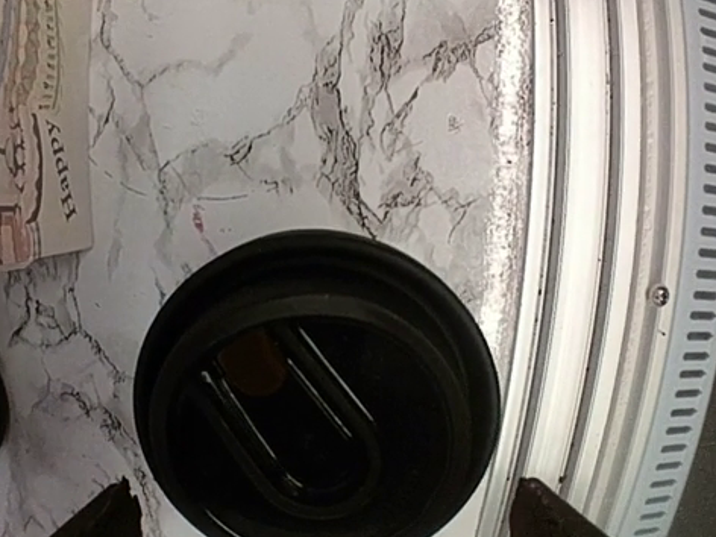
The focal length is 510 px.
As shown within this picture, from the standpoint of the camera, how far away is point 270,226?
220 mm

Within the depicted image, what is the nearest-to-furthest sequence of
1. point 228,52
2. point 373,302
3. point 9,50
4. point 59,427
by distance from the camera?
point 373,302 → point 9,50 → point 228,52 → point 59,427

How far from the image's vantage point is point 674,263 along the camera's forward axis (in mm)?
225

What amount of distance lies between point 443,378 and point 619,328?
169 mm

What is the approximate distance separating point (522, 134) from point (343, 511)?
0.175m

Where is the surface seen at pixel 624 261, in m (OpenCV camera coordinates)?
(0.128, -0.002, 0.224)

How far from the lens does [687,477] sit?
0.790 feet

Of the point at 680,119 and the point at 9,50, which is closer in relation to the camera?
the point at 9,50

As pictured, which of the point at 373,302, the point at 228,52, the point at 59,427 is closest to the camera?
the point at 373,302

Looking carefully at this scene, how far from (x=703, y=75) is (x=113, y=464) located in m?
0.370

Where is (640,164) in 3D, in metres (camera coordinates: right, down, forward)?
(0.137, -0.048, 0.219)

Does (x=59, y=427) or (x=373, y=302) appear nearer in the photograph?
(x=373, y=302)

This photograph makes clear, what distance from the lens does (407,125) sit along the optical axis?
0.703ft

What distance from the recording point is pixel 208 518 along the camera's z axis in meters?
0.108

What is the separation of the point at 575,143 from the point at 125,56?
214mm

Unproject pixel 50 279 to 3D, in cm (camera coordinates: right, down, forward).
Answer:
(-15.2, 0.7, 22.3)

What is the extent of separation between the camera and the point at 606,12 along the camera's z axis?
0.210 meters

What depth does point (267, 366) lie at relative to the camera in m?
0.103

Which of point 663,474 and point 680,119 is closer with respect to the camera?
point 680,119

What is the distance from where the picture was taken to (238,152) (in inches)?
8.49

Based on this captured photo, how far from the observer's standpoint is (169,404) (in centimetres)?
10.3

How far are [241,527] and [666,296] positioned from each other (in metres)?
0.219

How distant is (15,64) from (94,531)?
0.165 meters
